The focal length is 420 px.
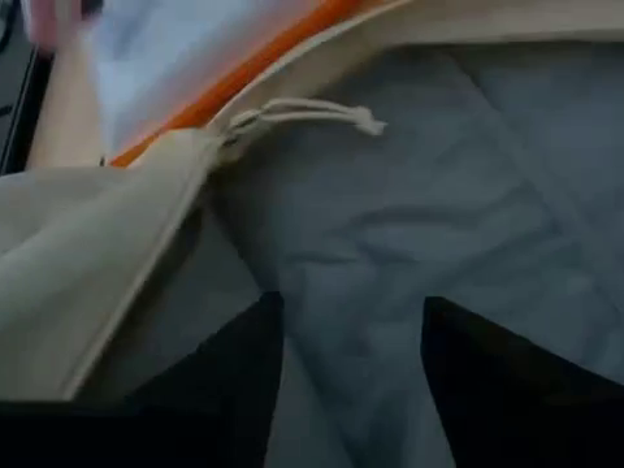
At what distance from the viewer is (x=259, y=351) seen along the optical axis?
0.072 m

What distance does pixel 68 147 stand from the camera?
0.438 meters

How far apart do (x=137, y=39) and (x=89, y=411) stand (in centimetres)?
41.1

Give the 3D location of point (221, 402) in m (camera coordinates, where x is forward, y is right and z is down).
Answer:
(0.057, -0.012, 0.023)

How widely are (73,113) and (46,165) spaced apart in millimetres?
64

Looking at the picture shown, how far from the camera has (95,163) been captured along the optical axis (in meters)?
0.407

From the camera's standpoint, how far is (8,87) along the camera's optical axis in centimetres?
278.8

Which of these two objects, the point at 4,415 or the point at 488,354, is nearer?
the point at 4,415

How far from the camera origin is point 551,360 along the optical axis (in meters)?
0.066

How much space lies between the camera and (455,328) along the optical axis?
0.085 m

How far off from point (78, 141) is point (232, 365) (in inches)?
17.61

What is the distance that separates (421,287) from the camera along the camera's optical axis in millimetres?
221

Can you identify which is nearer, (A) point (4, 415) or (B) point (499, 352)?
(A) point (4, 415)

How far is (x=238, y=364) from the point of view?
6.8 cm

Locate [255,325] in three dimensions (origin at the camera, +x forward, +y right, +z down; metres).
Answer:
(0.083, -0.011, 0.018)

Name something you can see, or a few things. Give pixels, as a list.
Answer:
- short drawstring (300, 116)
